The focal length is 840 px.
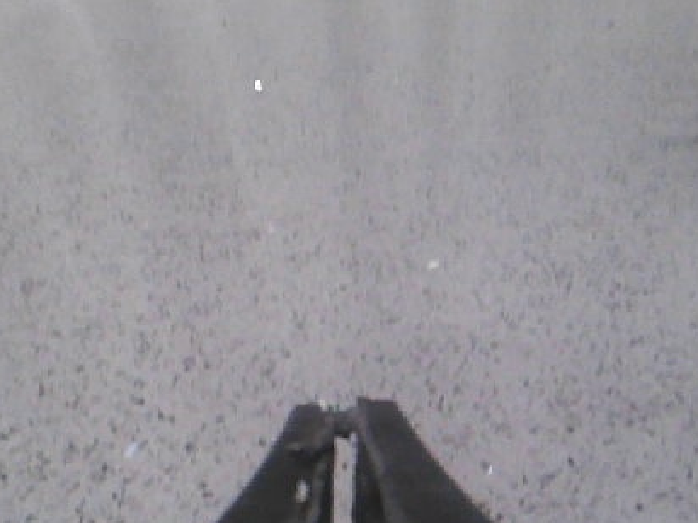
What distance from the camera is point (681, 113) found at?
0.41 meters

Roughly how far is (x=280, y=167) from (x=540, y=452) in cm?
19.4

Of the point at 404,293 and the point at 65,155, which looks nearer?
the point at 404,293

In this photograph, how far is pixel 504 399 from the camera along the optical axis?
0.732 feet

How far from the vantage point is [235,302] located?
26.8 cm

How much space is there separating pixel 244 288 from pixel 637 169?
17.7 centimetres

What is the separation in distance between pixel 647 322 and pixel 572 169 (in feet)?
0.37

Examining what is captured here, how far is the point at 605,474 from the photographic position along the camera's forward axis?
19.9 cm

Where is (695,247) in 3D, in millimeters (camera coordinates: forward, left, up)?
(292, -119, 5)

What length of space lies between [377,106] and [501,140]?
7.3cm

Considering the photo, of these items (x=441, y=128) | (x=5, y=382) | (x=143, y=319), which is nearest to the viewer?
(x=5, y=382)

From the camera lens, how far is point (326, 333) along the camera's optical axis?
0.826 ft

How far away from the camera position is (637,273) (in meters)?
0.28

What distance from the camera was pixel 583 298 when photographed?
265mm

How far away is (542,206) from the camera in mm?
322

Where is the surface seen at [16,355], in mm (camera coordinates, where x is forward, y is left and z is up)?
(245, 97, -27)

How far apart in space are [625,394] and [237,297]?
0.12 metres

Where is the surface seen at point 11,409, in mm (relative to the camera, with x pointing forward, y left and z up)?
(224, 90, -39)

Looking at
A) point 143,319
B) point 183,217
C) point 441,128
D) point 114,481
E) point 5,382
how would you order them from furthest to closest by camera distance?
point 441,128 → point 183,217 → point 143,319 → point 5,382 → point 114,481

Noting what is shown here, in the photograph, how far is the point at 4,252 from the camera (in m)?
0.30

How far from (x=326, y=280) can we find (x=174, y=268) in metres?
0.05

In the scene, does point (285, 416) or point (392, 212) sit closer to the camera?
point (285, 416)

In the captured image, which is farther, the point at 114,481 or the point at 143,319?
the point at 143,319
